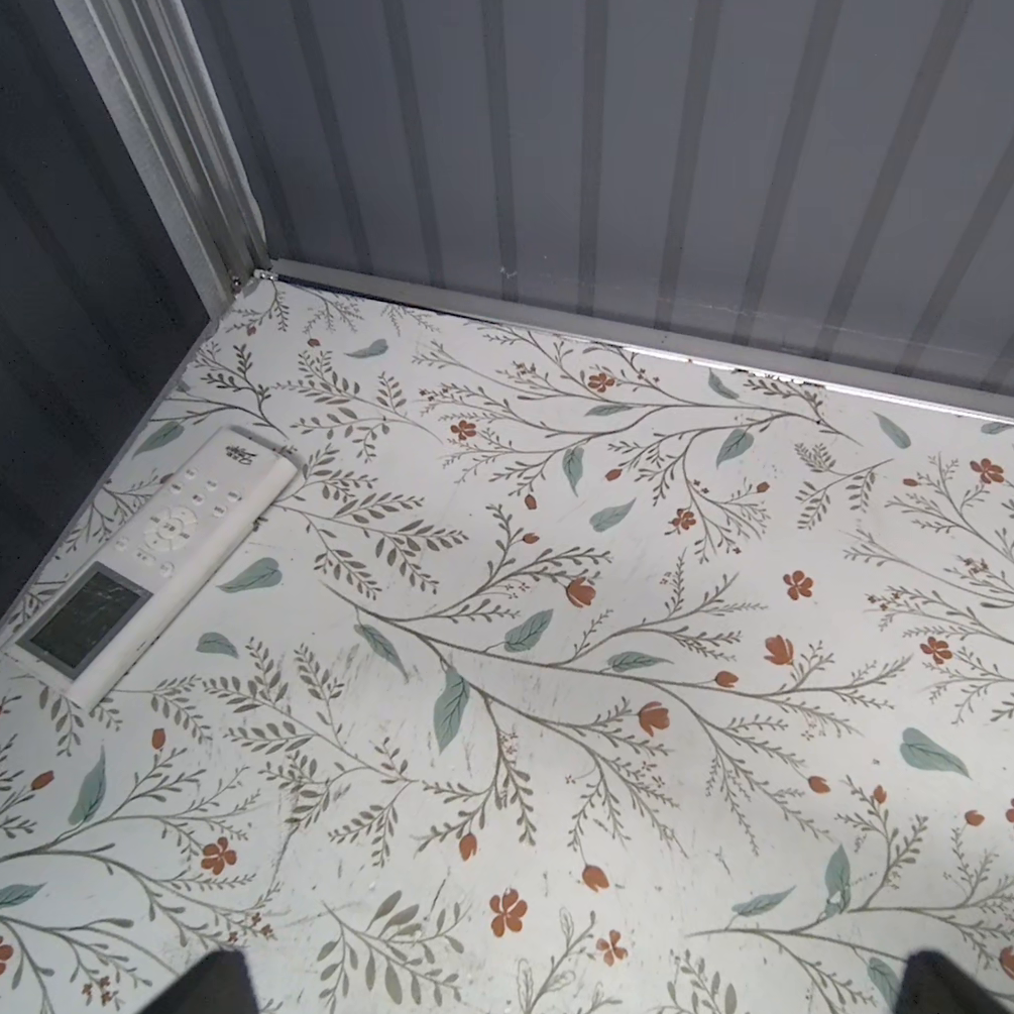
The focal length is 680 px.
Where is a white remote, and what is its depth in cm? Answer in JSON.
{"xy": [164, 552], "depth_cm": 34.7}
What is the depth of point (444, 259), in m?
0.49
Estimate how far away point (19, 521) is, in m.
0.40
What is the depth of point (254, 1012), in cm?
9.8
